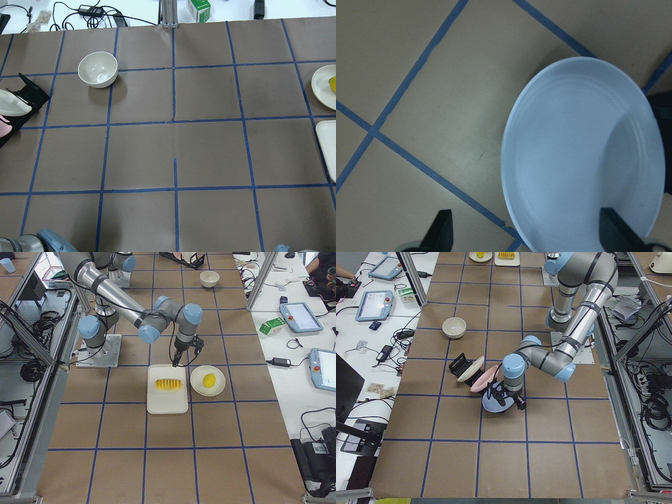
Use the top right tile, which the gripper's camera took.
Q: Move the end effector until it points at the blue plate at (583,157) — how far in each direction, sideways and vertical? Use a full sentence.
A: Lining up the fingers on the blue plate at (583,157) means moving them 80 mm to the right and 6 mm up.
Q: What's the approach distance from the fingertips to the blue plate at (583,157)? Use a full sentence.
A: To be level with the blue plate at (583,157), the gripper must still advance 134 mm.
